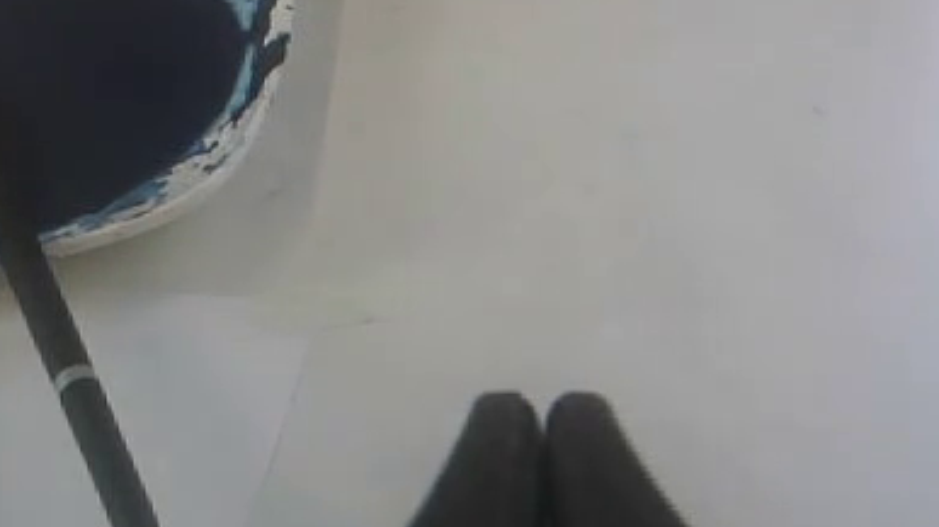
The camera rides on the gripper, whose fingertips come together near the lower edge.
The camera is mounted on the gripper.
How far does the arm still need to advance before the fingertips are even with the brush handle near (23, 256)? I need it in mm.
~217 mm
Determine if the end effector, advanced 600 mm along its pointing direction, would still be short of the paint-stained dish near (124, 30).
No
Does the paint-stained dish near (124, 30) sit on the left-hand side of the gripper in this picture?
Yes
Is the brush handle near (23, 256) on the left or right of the gripper as seen in the photo?
Left
